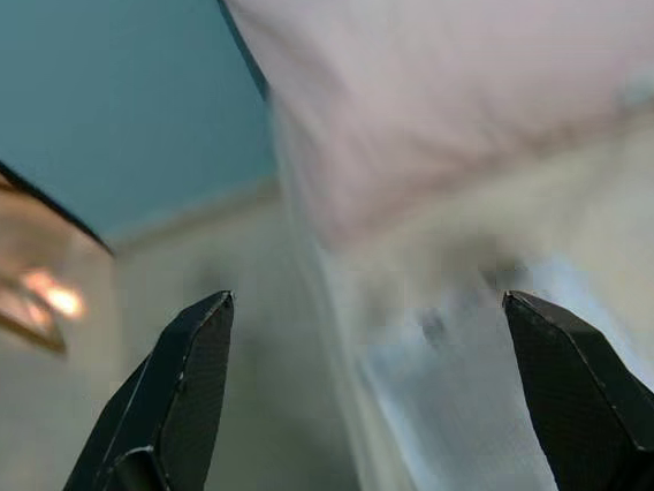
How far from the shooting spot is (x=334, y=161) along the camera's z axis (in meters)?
0.33

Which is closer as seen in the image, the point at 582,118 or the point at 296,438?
the point at 582,118

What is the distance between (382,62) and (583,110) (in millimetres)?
137

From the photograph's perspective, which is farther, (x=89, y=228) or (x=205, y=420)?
(x=89, y=228)

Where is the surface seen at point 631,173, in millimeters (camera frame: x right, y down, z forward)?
(219, -52, 334)

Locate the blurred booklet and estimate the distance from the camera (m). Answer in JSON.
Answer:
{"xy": [469, 355], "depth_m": 0.303}

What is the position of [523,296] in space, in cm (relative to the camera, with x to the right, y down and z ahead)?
(4.5, 1.2, 10.8)

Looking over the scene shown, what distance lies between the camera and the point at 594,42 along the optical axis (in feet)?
0.92

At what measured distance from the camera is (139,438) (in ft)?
0.22

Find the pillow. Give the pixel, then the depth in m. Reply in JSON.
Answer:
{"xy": [446, 92], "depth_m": 0.300}

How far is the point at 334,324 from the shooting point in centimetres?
37.7

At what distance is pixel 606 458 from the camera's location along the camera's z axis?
73mm

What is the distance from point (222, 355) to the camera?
102 mm

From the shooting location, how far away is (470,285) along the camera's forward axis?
32.9cm

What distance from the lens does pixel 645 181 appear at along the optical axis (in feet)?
1.08

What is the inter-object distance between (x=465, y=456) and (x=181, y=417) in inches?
9.59

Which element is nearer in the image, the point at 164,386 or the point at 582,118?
the point at 164,386

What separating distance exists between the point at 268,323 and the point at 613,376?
0.86 m

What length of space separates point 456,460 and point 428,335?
0.262 ft
